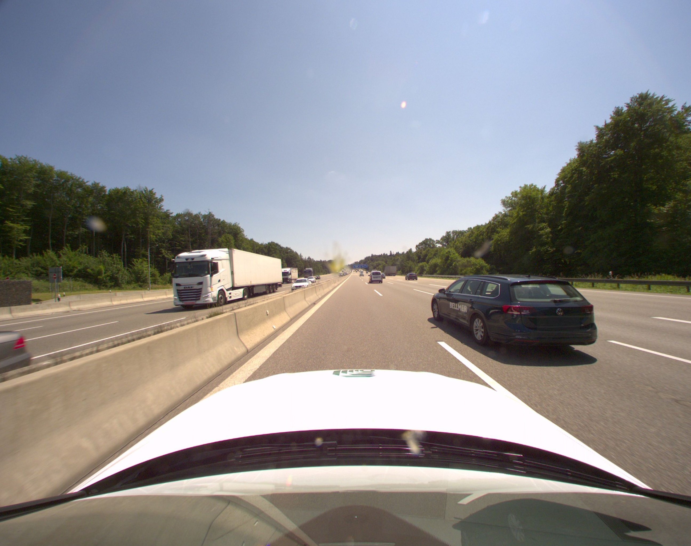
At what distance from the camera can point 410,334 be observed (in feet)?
20.8

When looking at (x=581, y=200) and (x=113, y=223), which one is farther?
(x=113, y=223)

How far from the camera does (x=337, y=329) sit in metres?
7.06

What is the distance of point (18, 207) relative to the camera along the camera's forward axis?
183 feet

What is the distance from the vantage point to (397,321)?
7947mm

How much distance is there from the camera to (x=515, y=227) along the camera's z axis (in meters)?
44.5

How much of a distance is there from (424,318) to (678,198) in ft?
143

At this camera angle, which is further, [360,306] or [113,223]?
[113,223]

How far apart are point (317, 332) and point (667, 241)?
3945cm

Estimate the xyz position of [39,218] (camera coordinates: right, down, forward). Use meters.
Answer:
(-75.40, -12.63, 62.79)

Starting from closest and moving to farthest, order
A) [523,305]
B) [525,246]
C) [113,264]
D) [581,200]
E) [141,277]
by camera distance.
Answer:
[523,305]
[581,200]
[525,246]
[113,264]
[141,277]

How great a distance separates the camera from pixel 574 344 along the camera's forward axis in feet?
10.6

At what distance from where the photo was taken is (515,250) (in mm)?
46955

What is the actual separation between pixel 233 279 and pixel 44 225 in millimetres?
83063

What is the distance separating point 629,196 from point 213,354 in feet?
136

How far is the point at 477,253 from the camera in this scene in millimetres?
70488

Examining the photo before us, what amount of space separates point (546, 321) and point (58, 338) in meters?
7.95

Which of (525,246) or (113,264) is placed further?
(113,264)

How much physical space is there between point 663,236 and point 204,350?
136ft

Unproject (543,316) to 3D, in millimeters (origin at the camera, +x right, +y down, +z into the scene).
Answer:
(2749, 636, 3680)

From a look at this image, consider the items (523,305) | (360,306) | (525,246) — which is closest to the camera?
(523,305)

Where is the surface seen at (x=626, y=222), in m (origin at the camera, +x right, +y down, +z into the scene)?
(30.58, -5.37, 28.67)

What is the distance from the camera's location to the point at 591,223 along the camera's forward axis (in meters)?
33.6
